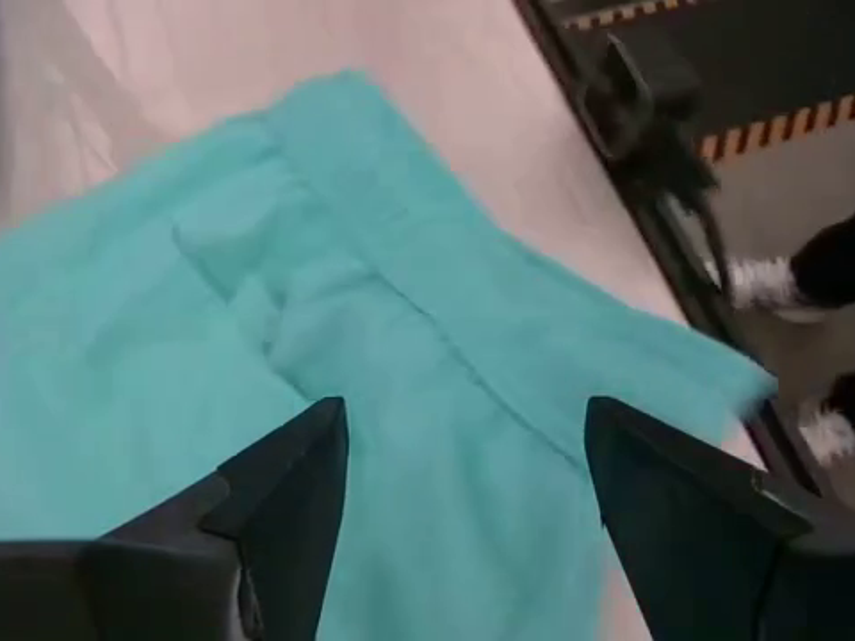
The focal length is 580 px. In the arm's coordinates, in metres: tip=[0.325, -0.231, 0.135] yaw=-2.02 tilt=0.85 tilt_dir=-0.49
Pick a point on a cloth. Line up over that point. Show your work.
Cloth: pixel (284, 273)
Where the gripper would land: (426, 532)
Error right in the picture ≈ -0.063 m
Error up in the picture ≈ 0.110 m
Picture right, in the arm's axes = (cos(yaw), sin(yaw)) = (cos(-2.02), sin(-2.02)) = (-0.434, -0.901)
Picture up, in the arm's axes = (-sin(yaw), cos(yaw)) = (0.901, -0.434)
Move = error right × picture right + error up × picture up = -0.063 × (-0.434, -0.901) + 0.110 × (0.901, -0.434) = (0.126, 0.009) m
Target = tip + move = (0.325, -0.231) + (0.126, 0.009) = (0.451, -0.222) m
Distance to move = √(0.126² + 0.009²) = 0.126 m
Lined up before moving (within 0.02 m)? 0.126 ≥ 0.02, so no
